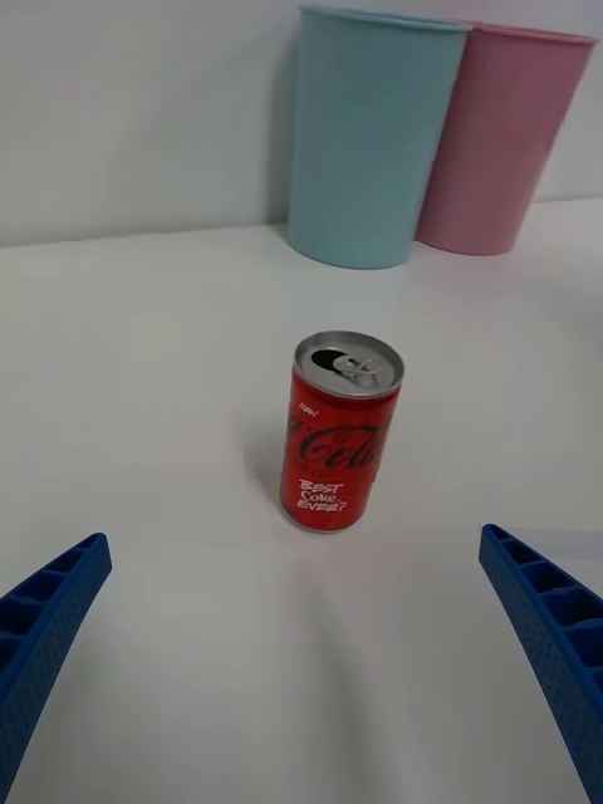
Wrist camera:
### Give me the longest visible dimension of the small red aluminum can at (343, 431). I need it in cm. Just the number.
10.7

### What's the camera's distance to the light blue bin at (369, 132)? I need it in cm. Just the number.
46.7

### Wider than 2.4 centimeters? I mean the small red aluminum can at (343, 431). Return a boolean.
True

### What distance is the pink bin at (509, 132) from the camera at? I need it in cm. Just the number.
52.5

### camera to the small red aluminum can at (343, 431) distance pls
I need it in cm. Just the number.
22.3

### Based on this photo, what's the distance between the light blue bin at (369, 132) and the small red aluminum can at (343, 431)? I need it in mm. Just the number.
368

